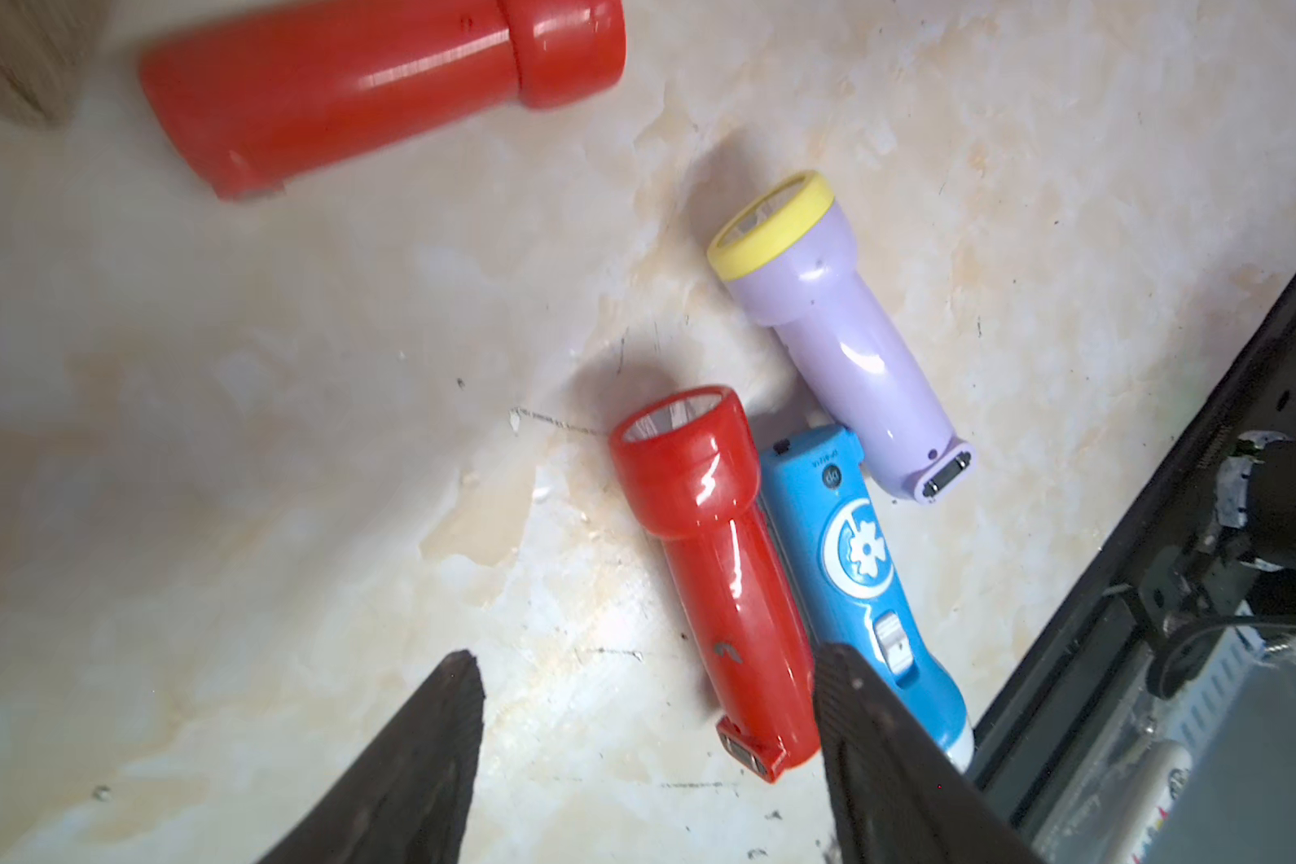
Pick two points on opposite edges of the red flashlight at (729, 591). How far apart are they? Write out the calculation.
Physical span ~ 12.1 cm
Opposite edges: (666, 399), (788, 767)
Apparent span = sqrt((788 - 666)**2 + (767 - 399)**2) = 388 px
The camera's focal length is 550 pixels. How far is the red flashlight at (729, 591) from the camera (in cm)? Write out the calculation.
Distance from the camera = focal length * physical span / apparent span = 550 * 12.1 / 388 = 17.2 cm
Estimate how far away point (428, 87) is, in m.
0.148
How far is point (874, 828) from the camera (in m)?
0.079
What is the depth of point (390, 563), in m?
0.171
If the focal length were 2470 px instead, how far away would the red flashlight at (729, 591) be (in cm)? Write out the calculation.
Distance from the camera = focal length * physical span / apparent span = 2470 * 12.1 / 388 = 77.0 cm
